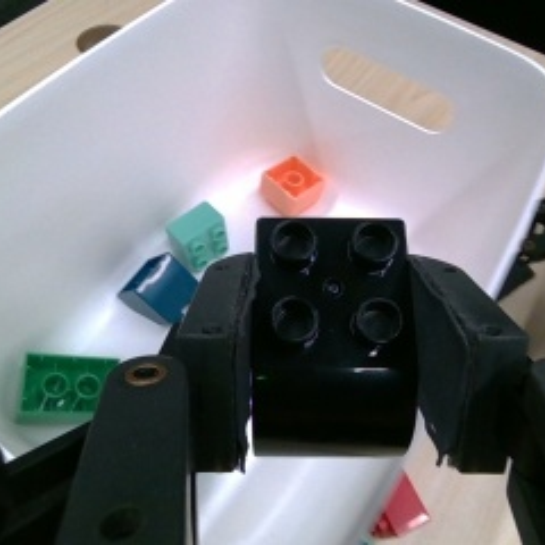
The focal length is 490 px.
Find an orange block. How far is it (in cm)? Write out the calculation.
Location: (291, 185)
Edges: (274, 168), (310, 205)
Span in the image = √((310 − 274)² + (205 − 168)²) = 52 px
Real span ≈ 3.6 cm
Distance = focal length × real span / span in the image = 490 × 3.6 / 52 = 33.9 cm
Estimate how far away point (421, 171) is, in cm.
30.2
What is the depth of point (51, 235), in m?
0.237
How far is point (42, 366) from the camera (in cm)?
25.4
